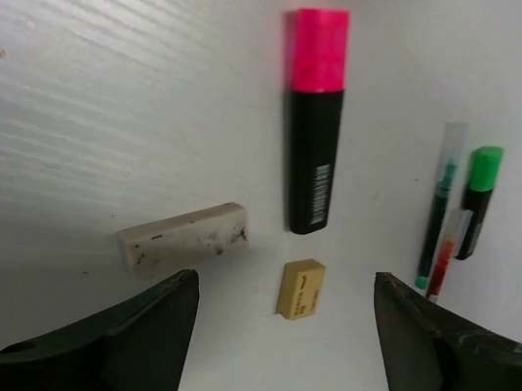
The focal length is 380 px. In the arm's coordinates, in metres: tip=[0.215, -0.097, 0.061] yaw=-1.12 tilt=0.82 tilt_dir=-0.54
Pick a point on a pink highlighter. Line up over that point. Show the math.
Pink highlighter: at (317, 86)
Where the gripper would land: (231, 245)
Gap right in the picture ≈ 0.045 m
Gap up in the picture ≈ 0.066 m
Picture right, in the arm's axes = (cos(yaw), sin(yaw)) = (cos(-1.12), sin(-1.12)) = (0.436, -0.900)
Picture up, in the arm's axes = (-sin(yaw), cos(yaw)) = (0.900, 0.436)
Move = gap right × picture right + gap up × picture up = 0.045 × (0.436, -0.900) + 0.066 × (0.900, 0.436) = (0.079, -0.012) m
New position = tip + move = (0.215, -0.097) + (0.079, -0.012) = (0.294, -0.109) m
Length of the move = √(0.079² + (-0.012)²) = 0.080 m
Lined up before moving (within 0.02 m)? 0.080 ≥ 0.02, so no
